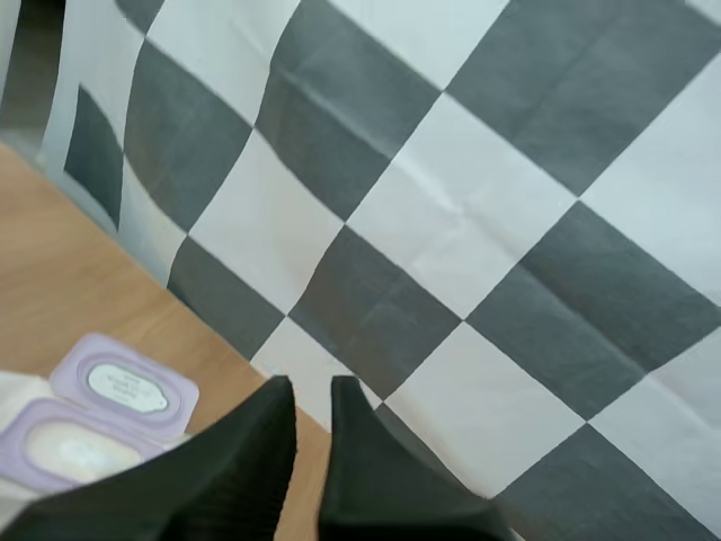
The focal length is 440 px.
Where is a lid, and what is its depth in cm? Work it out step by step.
Pixel: (141, 395)
Opposite edges: (64, 357), (189, 417)
Size in the image = √((189 - 64)² + (417 - 357)²) = 139 px
Physical size ≈ 10.2 cm
Distance from the camera = focal length × physical size / size in the image = 440 × 10.2 / 139 = 32.3 cm
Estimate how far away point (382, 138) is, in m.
0.376
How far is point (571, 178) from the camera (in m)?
0.312
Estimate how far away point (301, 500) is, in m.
0.366
